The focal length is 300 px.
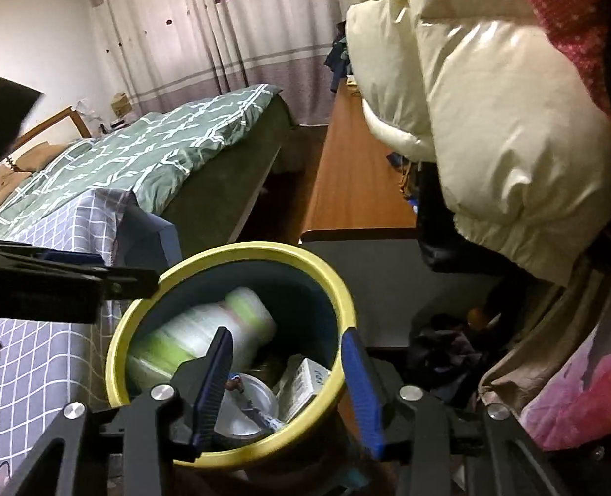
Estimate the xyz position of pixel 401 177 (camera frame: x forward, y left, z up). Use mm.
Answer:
(640, -213, 158)

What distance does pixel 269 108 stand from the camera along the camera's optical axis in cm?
167.2

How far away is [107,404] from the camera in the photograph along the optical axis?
0.637 feet

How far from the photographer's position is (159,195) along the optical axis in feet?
2.680

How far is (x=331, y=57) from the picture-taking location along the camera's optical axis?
185.5cm

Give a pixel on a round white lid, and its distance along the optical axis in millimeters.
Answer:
[241, 418], 304 millimeters

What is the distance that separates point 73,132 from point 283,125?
2.188 meters

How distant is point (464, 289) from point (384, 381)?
1.612 ft

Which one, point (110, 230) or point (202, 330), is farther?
point (110, 230)

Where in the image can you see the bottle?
[210,328]

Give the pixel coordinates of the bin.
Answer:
(235, 456)

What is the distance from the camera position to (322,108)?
2.582 meters

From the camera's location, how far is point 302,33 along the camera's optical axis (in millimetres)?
2180

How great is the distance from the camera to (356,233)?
52.7 cm

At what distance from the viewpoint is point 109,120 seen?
2.717 m

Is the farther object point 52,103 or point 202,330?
point 52,103

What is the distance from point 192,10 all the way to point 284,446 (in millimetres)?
3231

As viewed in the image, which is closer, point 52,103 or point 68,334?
point 68,334

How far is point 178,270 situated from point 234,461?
220mm

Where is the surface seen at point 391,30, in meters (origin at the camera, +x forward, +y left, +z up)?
(0.152, -0.057, 0.140)
